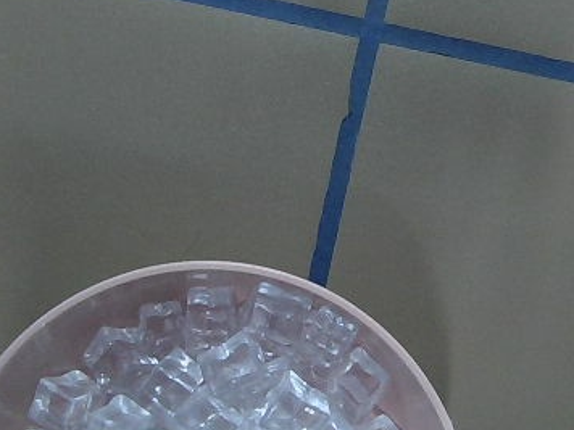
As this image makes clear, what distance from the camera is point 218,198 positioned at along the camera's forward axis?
378 mm

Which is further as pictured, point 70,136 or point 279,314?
point 70,136

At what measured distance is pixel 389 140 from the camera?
377 mm

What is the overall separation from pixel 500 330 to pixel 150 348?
6.85 inches

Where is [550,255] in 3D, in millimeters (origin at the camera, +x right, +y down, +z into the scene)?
(133, 20, 375)

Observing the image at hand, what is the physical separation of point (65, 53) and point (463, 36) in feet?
0.660

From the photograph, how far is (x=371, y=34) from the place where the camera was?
378mm

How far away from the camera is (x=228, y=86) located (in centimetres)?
37.9

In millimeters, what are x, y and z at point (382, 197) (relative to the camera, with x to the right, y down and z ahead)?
(49, -9, 377)

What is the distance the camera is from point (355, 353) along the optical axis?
0.311m

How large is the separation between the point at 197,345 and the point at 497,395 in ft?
0.514

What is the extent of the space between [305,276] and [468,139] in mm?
108

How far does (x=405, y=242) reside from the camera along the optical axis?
37.6 cm

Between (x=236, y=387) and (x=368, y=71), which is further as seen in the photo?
(x=368, y=71)

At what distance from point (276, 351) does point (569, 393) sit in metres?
0.160

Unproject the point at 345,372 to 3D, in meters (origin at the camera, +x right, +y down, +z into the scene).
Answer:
(0.025, 0.067, 0.315)

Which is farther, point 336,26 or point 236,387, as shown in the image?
point 336,26

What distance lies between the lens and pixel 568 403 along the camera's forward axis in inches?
14.72

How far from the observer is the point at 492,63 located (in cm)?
37.7

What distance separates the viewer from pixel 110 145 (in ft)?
1.245

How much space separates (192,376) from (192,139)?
122mm
